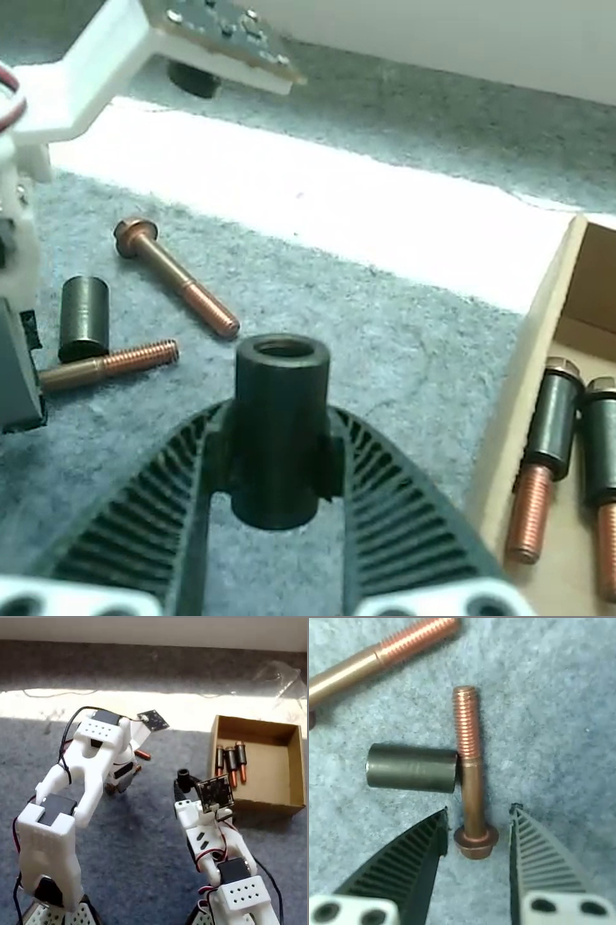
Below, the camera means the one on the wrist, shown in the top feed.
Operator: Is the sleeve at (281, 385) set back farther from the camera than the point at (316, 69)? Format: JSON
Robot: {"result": false}
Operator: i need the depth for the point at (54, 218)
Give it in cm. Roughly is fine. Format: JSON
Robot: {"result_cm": 28}
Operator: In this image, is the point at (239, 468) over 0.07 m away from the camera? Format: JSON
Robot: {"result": true}
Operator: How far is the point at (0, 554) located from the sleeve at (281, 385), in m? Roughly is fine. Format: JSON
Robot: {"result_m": 0.12}
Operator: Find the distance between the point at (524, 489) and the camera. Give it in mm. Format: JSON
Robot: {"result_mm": 190}
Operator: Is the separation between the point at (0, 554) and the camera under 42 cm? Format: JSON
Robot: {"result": true}
